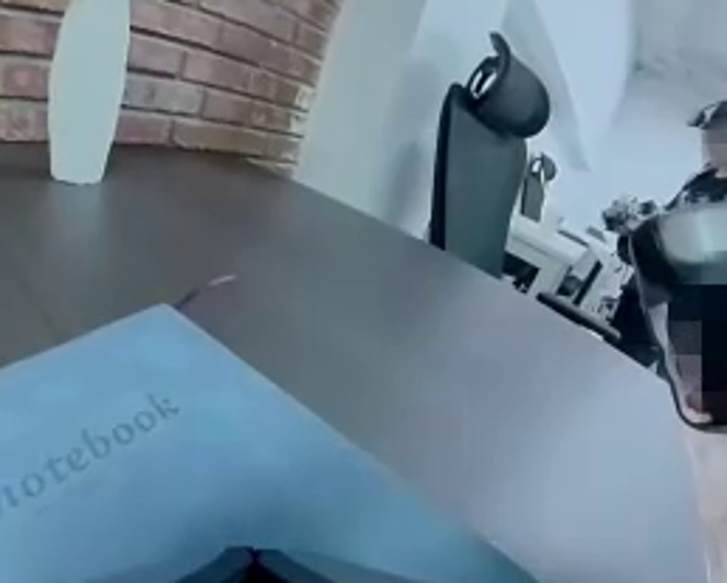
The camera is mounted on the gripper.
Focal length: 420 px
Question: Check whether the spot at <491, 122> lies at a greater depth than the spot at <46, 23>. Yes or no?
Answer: yes

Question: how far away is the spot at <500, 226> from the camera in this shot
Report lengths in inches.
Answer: 43.0

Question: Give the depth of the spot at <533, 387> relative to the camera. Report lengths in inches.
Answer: 12.8

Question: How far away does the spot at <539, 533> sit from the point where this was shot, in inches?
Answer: 7.1

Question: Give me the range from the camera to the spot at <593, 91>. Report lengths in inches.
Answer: 98.5

